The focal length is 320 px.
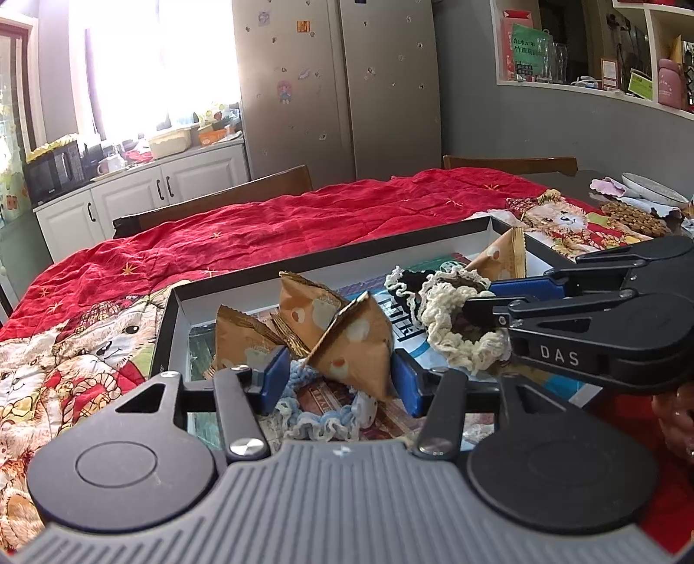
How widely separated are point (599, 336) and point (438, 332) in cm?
10.2

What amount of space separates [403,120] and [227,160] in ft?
2.95

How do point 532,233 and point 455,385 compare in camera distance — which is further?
point 532,233

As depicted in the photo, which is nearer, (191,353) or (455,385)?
(455,385)

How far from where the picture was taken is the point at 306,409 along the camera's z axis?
17.6cm

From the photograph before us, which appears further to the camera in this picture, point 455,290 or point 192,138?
point 192,138

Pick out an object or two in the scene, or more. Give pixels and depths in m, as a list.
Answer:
- cream crocheted scrunchie (451,333): 0.186 m
- shallow black-rimmed box (329,255): 0.276 m
- brown triangular snack packet (355,342): 0.139 m

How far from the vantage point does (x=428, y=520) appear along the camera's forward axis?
40 mm

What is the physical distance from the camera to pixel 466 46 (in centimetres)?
111.6

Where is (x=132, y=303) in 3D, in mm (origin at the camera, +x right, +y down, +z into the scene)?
(-227, 30, 294)

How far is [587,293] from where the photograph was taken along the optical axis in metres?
0.15

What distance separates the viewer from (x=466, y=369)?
179 mm

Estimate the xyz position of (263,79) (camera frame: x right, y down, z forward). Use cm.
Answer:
(-31.9, -78.2, 109.0)

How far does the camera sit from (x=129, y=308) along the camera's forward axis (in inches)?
11.26

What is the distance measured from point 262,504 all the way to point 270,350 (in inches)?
5.98

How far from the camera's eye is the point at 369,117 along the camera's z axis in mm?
1292

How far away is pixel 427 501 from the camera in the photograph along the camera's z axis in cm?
4.4

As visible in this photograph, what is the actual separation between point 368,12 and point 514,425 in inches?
60.60
